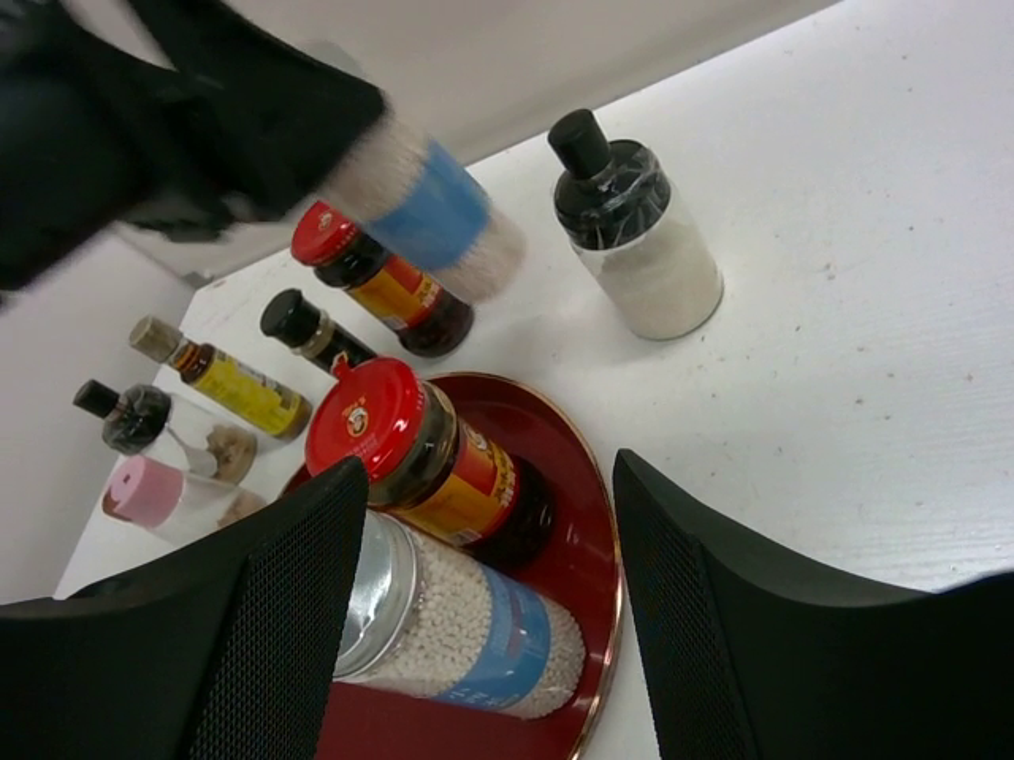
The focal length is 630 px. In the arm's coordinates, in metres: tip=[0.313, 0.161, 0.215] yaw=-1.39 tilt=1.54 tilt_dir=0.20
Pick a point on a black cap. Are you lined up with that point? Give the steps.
Black cap: pixel (634, 230)
Where the gripper would land if lowered straight down: (736, 650)
Gap right in the picture ≈ 0.020 m, after correcting for the viewing angle (in raw pixels, the point is left of the landing spot)
Gap up in the picture ≈ 0.175 m
Picture right, in the arm's axes = (cos(yaw), sin(yaw)) = (cos(-1.39), sin(-1.39)) = (0.180, -0.984)
Picture up, in the arm's axes = (-sin(yaw), cos(yaw)) = (0.984, 0.180)
Move = gap right × picture right + gap up × picture up = 0.020 × (0.180, -0.984) + 0.175 × (0.984, 0.180) = (0.176, 0.012) m
New position = tip + move = (0.313, 0.161) + (0.176, 0.012) = (0.489, 0.173) m
Length of the move = √(0.176² + 0.012²) = 0.176 m
Lined up (within 0.02 m)? 0.176 ≥ 0.02, so no
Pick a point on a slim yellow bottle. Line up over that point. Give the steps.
Slim yellow bottle: pixel (224, 379)
Where the gripper would land if lowered straight down: (736, 650)
Gap right in the picture ≈ -0.322 m
Gap up in the picture ≈ 0.230 m
Picture right, in the arm's axes = (cos(yaw), sin(yaw)) = (cos(-1.39), sin(-1.39)) = (0.180, -0.984)
Picture up, in the arm's axes = (-sin(yaw), cos(yaw)) = (0.984, 0.180)
Move = gap right × picture right + gap up × picture up = -0.322 × (0.180, -0.984) + 0.230 × (0.984, 0.180) = (0.168, 0.358) m
New position = tip + move = (0.313, 0.161) + (0.168, 0.358) = (0.481, 0.519) m
Length of the move = √(0.168² + 0.358²) = 0.395 m
Lined up already (within 0.02 m)? 0.395 ≥ 0.02, so no
